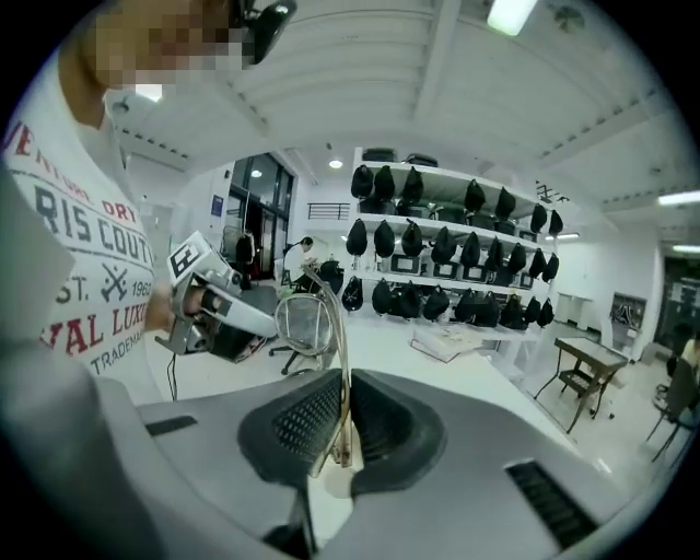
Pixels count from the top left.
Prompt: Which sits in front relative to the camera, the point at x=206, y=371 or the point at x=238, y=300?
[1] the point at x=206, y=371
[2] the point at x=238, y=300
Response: [2] the point at x=238, y=300

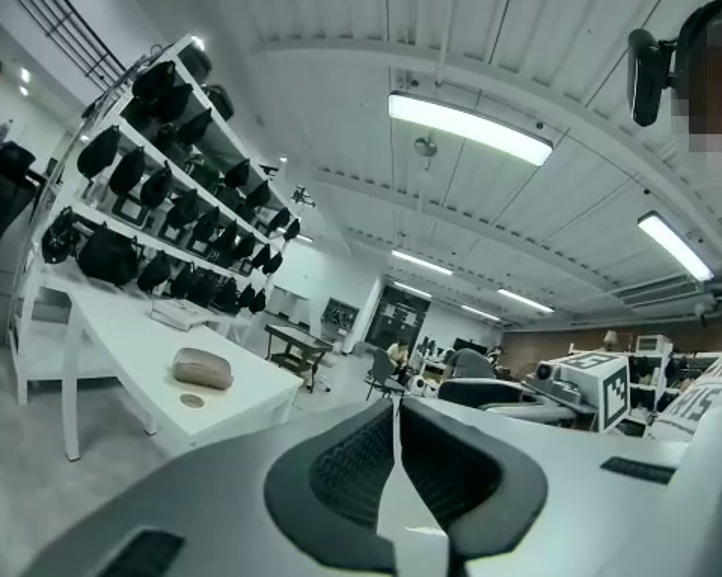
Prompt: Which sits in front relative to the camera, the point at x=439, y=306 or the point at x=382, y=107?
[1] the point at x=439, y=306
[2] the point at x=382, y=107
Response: [2] the point at x=382, y=107

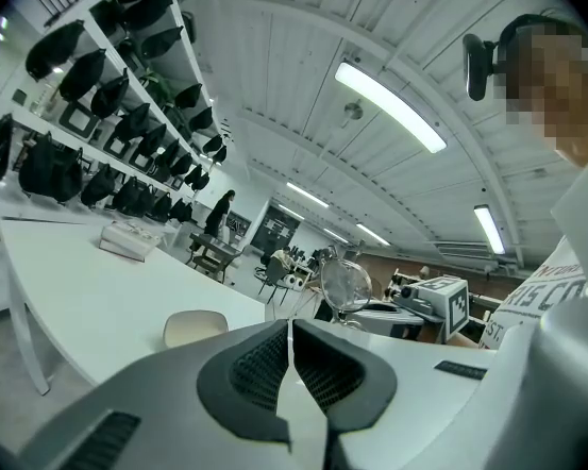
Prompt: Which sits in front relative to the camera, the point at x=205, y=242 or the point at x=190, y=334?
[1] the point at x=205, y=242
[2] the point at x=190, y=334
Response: [2] the point at x=190, y=334

